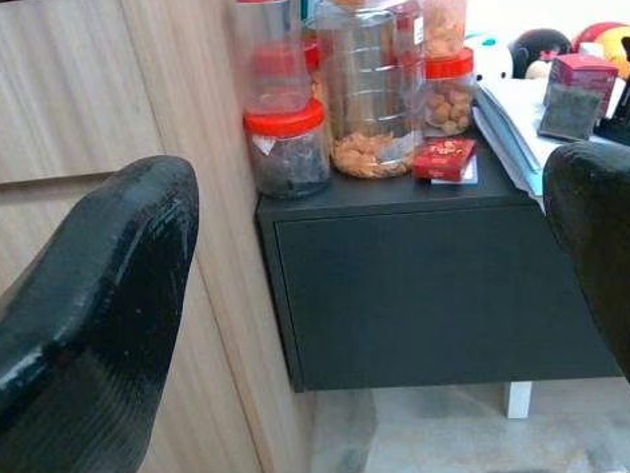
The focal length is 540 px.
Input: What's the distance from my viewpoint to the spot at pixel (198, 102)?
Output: ~50.0 centimeters
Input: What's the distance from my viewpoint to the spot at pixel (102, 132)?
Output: ~44.8 centimeters
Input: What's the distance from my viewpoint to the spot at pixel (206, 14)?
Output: ~53.9 centimeters
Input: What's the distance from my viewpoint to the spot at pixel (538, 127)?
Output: ~67.1 centimeters
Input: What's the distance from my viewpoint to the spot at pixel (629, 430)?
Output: ~95.3 centimeters
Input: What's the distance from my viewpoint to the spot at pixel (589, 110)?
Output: ~64.0 centimeters
